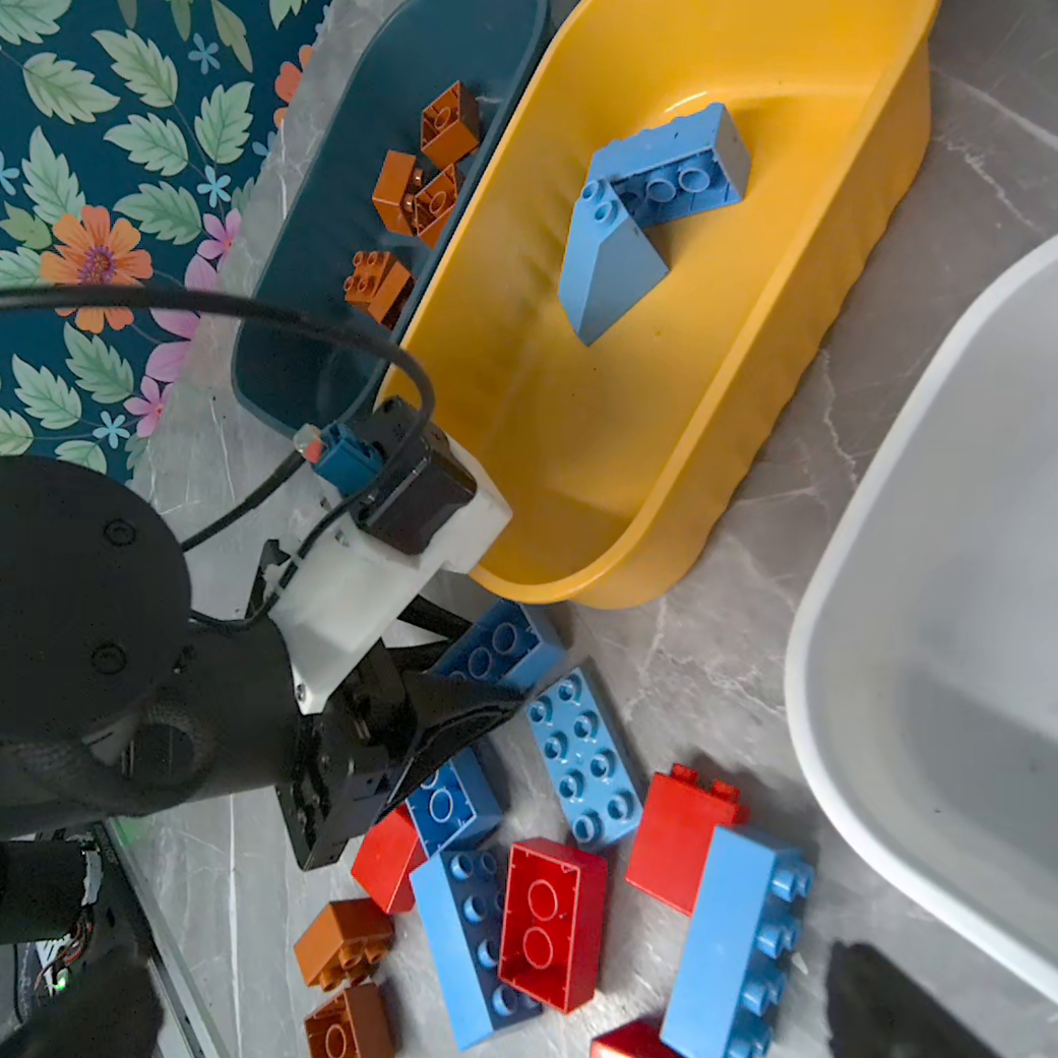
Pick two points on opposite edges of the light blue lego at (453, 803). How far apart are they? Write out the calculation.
Real size: about 4.0 cm
Edge pixels: (412, 819), (492, 789)
Size in the image = sqrt((492 - 412)^2 + (819 - 789)^2) = 85 px
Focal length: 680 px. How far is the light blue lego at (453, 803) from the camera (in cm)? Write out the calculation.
Depth = focal length * real size / size in the image = 680 * 4.0 / 85 = 32.0 cm
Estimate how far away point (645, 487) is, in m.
0.290
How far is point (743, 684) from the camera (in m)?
0.249
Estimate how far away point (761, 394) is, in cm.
23.4
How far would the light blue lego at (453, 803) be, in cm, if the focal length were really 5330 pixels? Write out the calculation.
Depth = focal length * real size / size in the image = 5330 * 4.0 / 85 = 250.8 cm
